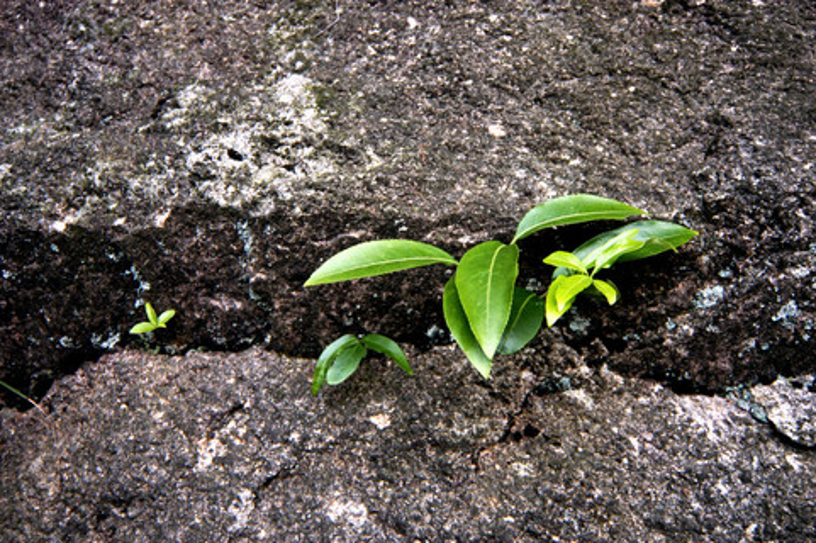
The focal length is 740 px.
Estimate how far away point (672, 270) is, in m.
0.34
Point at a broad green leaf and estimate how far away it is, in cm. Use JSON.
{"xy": [377, 260], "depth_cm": 31.2}
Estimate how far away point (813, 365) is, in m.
0.34
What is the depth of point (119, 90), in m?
0.42
